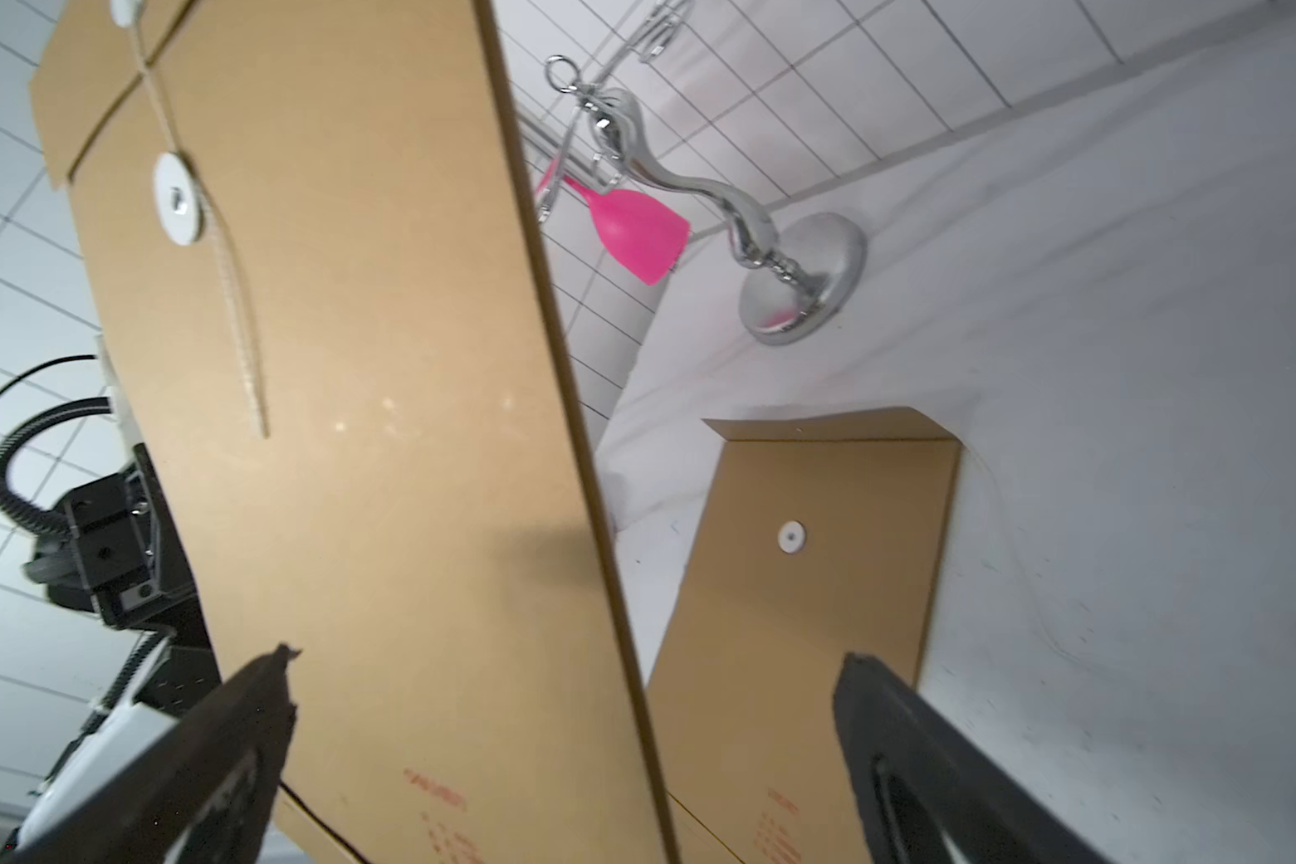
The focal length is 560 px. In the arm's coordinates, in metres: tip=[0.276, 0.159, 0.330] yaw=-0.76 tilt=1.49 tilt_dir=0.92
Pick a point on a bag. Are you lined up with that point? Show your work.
Bag: at (379, 386)
Going straight down, the gripper lands: below the picture
Error right in the picture ~ -0.008 m
Error up in the picture ~ 0.050 m
Picture right, in the arm's axes = (cos(yaw), sin(yaw)) = (cos(-0.76), sin(-0.76)) = (0.725, -0.689)
Picture up, in the arm's axes = (-sin(yaw), cos(yaw)) = (0.689, 0.725)
Move = error right * picture right + error up * picture up = -0.008 * (0.725, -0.689) + 0.050 * (0.689, 0.725) = (0.029, 0.042) m
Target = tip + move = (0.276, 0.159) + (0.029, 0.042) = (0.305, 0.201) m
Distance to move = sqrt(0.029**2 + 0.042**2) = 0.051 m
Lined up (within 0.02 m)? 0.051 >= 0.02, so no
